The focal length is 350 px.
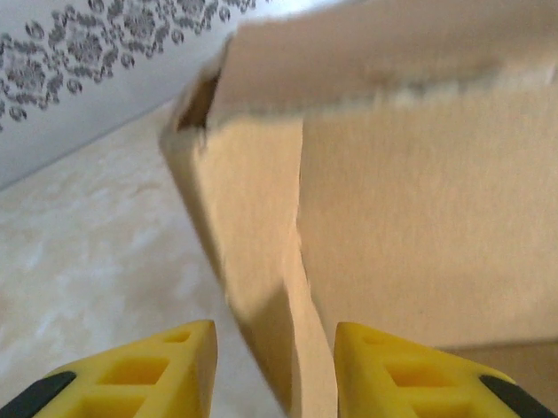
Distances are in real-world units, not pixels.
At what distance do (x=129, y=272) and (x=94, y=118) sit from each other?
0.227m

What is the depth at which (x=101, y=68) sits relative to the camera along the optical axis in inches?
13.95

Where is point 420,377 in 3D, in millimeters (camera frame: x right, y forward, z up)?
(29, 72, -35)

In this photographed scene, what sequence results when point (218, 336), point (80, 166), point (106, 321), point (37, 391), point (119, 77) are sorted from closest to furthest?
1. point (37, 391)
2. point (218, 336)
3. point (106, 321)
4. point (80, 166)
5. point (119, 77)

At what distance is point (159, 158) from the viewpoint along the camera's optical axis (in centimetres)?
31.0

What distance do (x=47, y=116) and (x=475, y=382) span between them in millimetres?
418

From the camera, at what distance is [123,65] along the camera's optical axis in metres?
0.364

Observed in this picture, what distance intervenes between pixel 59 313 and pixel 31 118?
0.229 metres

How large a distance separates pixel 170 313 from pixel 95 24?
0.967 feet

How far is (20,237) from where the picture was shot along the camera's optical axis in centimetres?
28.0

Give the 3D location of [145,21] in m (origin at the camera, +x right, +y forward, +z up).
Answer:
(-0.137, 0.352, 0.192)

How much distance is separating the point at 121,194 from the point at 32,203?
0.307 ft

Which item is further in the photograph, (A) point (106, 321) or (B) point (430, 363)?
(A) point (106, 321)

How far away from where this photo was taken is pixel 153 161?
309 millimetres

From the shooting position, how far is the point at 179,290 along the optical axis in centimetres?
21.5

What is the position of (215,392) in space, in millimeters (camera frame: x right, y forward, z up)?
(-32, 172, -92)

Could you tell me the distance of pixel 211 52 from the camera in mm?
405

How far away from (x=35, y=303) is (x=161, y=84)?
0.264 m

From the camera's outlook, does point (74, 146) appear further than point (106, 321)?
Yes

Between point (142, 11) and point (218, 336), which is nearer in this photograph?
point (218, 336)

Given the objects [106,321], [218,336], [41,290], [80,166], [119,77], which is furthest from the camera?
[119,77]

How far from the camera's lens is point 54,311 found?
224 mm

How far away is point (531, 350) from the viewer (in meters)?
0.148
